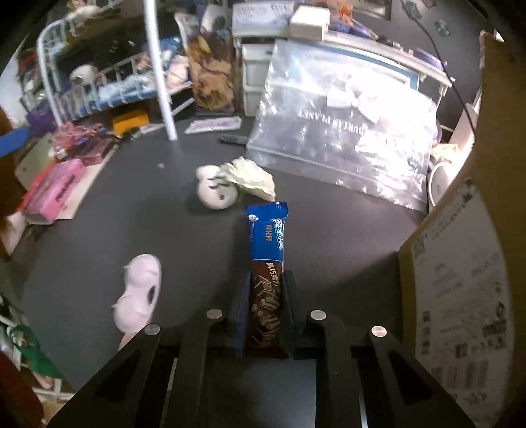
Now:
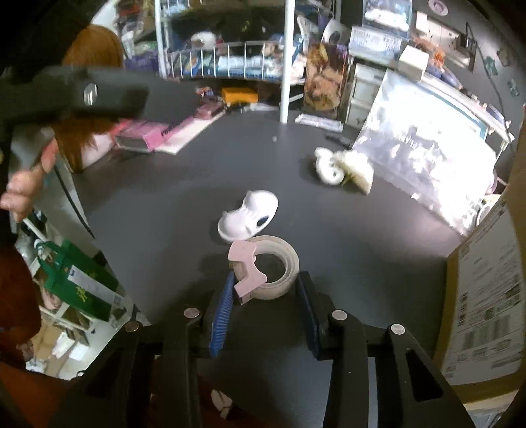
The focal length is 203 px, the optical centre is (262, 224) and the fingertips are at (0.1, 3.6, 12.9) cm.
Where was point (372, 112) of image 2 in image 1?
[265, 95]
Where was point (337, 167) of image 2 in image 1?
[224, 186]
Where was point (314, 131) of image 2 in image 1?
[208, 137]
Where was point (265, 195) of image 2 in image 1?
[143, 262]
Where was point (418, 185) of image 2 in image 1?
[342, 166]
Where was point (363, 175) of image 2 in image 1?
[258, 185]
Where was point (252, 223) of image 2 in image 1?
[142, 304]
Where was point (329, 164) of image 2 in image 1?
[211, 187]
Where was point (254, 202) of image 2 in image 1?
[134, 277]
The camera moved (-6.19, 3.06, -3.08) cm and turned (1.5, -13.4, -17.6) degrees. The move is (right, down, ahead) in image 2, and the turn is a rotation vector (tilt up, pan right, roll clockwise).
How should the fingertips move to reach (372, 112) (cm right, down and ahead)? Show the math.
In image 1: (265, 95)
Lens distortion: too large to triangulate
Depth ≈ 22.3 cm
Right of the camera ≈ 15.6 cm
Down from the camera ≈ -15.9 cm
From the fingertips = (right, down, depth) - fingertips = (15.6, -15.9, 22.3) - (0.1, 3.6, 12.9) = (15.5, -19.5, 9.4) cm
If I closed now, would that point be between the fingertips? no
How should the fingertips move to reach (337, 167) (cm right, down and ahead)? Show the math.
In image 1: (224, 186)
Lens distortion: too large to triangulate
Depth ≈ 20.0 cm
Right of the camera ≈ 8.0 cm
Down from the camera ≈ -6.1 cm
From the fingertips = (right, down, depth) - fingertips = (8.0, -6.1, 20.0) - (0.1, 3.6, 12.9) = (7.9, -9.7, 7.1) cm
If I closed now, would that point be between the fingertips? no
